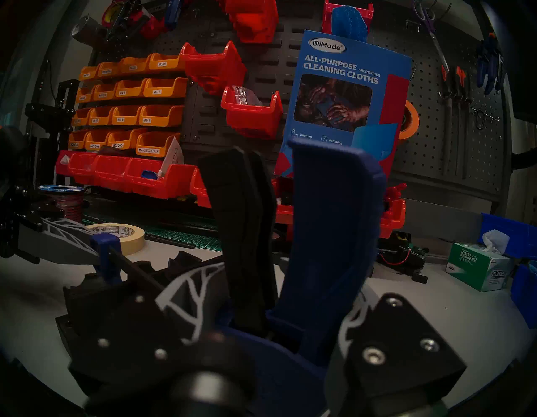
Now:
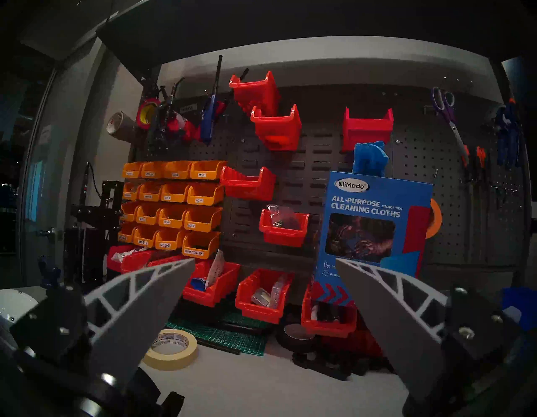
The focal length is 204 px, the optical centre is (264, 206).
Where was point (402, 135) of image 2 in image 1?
[383, 42]
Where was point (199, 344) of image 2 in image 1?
[150, 239]
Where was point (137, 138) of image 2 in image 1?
[99, 42]
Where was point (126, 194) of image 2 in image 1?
[81, 97]
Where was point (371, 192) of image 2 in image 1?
[348, 55]
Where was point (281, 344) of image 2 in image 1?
hidden
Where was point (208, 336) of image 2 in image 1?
[162, 234]
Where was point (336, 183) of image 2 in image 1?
[311, 42]
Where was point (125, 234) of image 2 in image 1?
[77, 141]
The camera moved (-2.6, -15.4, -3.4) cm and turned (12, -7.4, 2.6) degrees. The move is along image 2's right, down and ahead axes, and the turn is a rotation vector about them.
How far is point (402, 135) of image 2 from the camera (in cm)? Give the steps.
Match in image 1: (383, 42)
Lens distortion: too large to triangulate
Estimated depth ≈ 52.3 cm
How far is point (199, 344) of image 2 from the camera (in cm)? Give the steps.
Match in image 1: (150, 239)
Lens distortion: too large to triangulate
Estimated depth ≈ 42.9 cm
